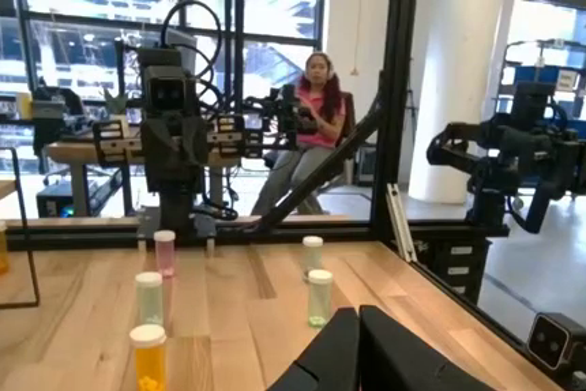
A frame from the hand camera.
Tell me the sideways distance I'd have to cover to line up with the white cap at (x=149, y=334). left: 14.3 centimeters
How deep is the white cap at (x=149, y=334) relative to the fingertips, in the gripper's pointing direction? 20.9 centimeters
